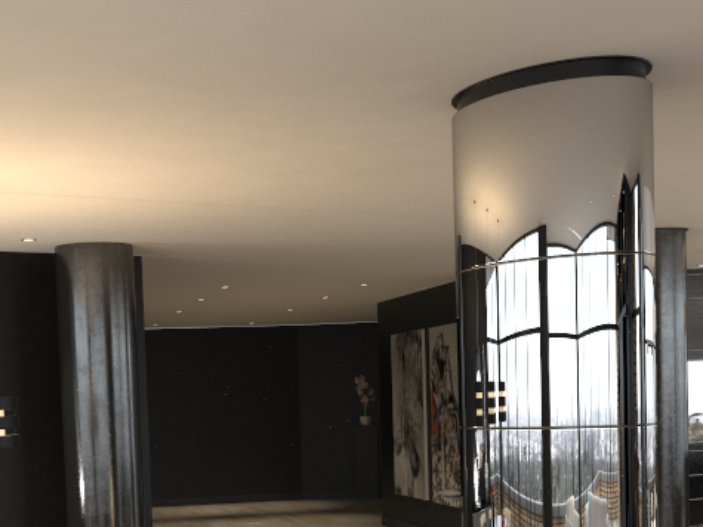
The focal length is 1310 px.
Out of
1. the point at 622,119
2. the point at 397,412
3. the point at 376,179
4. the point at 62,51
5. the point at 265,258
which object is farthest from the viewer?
the point at 397,412

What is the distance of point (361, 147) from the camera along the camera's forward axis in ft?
20.0

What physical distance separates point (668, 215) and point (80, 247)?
3.96 meters

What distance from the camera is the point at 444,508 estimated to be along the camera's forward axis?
45.1ft

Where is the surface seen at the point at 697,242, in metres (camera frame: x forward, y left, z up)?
(10.81, -2.74, 0.14)

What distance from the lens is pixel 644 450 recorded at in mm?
4586

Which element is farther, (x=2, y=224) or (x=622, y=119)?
(x=2, y=224)

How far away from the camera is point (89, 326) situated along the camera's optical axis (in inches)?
354

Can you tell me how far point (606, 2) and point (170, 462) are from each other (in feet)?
54.3

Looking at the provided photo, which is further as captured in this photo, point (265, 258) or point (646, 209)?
point (265, 258)

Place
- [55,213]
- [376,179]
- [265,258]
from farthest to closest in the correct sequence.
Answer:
[265,258]
[55,213]
[376,179]

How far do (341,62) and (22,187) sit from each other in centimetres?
269

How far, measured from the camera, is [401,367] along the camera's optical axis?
49.6 ft

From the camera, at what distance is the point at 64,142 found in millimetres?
5648

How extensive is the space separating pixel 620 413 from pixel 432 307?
9.61 meters

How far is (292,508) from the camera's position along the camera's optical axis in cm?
1870

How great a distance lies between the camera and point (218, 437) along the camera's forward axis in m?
20.0

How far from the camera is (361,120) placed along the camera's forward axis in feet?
18.1

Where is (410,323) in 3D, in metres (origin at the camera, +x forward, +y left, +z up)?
(14.91, -0.66, -0.68)

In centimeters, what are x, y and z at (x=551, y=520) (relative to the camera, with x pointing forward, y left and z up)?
(457, -70, -90)

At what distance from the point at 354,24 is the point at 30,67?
1.10 meters

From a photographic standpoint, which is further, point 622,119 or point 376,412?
point 376,412

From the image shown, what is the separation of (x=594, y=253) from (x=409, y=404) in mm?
10352
